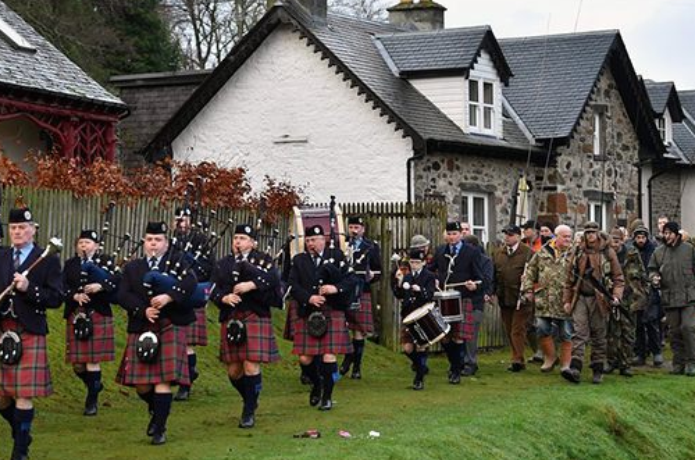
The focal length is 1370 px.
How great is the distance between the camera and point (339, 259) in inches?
571

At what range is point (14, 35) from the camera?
29.0 meters

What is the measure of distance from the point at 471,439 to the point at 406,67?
18.5 meters

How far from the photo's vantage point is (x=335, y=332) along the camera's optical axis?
568 inches

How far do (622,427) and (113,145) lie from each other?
1821 centimetres

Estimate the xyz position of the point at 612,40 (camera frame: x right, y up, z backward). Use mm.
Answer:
(6514, 4650, -33685)

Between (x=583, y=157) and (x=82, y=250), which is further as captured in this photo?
(x=583, y=157)

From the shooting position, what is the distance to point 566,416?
47.6 feet

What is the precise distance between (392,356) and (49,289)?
1048 cm

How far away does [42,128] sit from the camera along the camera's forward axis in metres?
29.8

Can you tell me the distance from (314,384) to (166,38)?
32.5m

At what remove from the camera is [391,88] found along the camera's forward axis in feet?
95.8

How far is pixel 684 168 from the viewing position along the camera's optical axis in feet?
138

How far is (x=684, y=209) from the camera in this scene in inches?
1683

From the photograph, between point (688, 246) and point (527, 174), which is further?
point (527, 174)

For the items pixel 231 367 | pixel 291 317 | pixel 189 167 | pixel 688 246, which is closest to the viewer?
pixel 231 367

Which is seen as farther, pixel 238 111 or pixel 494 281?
pixel 238 111

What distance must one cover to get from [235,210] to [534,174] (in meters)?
12.4

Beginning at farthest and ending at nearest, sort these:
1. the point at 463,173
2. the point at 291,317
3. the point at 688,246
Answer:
the point at 463,173, the point at 688,246, the point at 291,317

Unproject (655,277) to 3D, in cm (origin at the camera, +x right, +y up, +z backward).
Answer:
(421, -65, -1876)

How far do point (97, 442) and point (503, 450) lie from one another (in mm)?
3654

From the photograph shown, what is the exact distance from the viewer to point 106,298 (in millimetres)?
14051

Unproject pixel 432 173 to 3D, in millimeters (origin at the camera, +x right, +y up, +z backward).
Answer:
(1746, 1164, -28002)
